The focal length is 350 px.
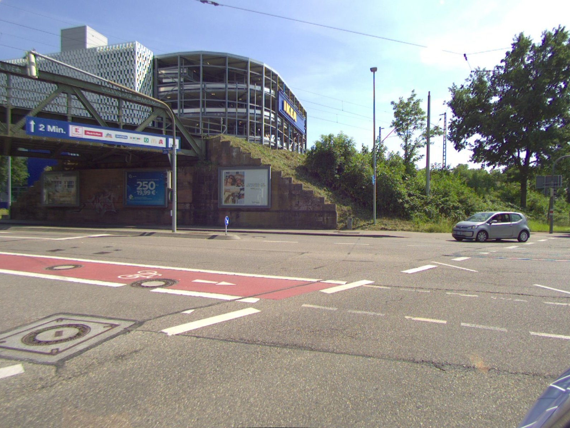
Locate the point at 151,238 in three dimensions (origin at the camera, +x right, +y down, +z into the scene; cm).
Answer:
(-610, 105, 1596)

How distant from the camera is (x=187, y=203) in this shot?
85.7 feet

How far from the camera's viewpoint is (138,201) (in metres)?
26.9

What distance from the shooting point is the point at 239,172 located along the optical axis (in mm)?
24755

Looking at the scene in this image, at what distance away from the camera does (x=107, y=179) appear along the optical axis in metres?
28.0

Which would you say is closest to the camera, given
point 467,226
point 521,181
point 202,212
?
point 467,226

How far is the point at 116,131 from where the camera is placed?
22246 mm

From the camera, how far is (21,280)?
6.93 meters

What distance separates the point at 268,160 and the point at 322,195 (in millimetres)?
4948

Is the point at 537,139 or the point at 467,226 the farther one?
the point at 537,139

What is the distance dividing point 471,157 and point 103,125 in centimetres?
4461

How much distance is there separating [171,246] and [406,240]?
1029 centimetres

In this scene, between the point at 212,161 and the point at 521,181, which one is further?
the point at 521,181

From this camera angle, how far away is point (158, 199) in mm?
26517

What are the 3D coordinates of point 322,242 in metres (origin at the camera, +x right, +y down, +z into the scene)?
(1.58, 1.15, 14.81)

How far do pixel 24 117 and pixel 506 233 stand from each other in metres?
25.9

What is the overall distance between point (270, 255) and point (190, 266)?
282 centimetres

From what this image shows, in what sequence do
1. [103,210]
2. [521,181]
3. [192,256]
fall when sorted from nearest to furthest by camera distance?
[192,256]
[103,210]
[521,181]

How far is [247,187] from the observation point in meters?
24.6

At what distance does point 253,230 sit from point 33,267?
14107 mm

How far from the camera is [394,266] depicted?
8.99 metres

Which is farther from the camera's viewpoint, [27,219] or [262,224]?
[27,219]

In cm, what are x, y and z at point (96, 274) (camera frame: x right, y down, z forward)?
(-406, 125, 754)
